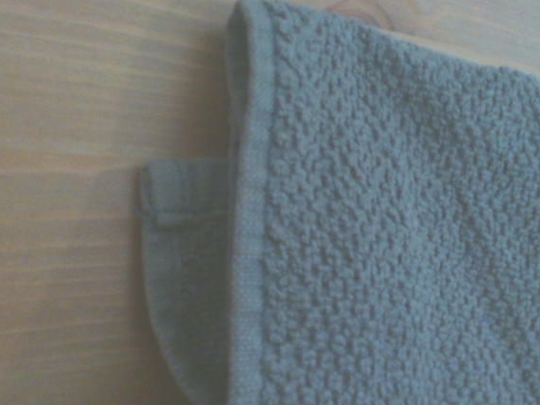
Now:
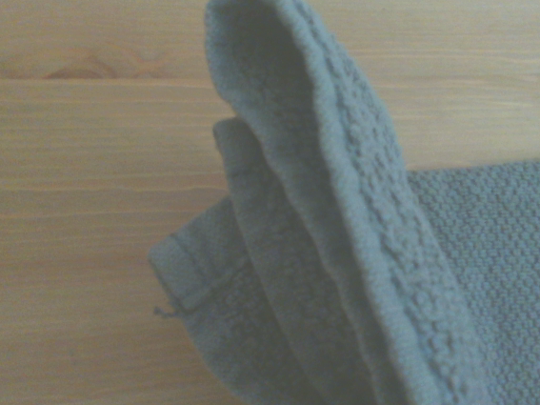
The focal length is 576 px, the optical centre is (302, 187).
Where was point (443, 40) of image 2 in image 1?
out of view
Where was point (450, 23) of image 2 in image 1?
out of view
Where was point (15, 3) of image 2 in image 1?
out of view
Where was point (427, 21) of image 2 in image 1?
out of view
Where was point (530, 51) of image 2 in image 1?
out of view
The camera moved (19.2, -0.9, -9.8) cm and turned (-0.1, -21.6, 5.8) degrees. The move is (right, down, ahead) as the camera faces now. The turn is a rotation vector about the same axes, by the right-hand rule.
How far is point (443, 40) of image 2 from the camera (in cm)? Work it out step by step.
In image 1: out of view, so can't triangulate
Estimated depth ≈ 30.0 cm
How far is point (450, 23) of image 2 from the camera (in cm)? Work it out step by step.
In image 1: out of view, so can't triangulate
Estimated depth ≈ 30.4 cm
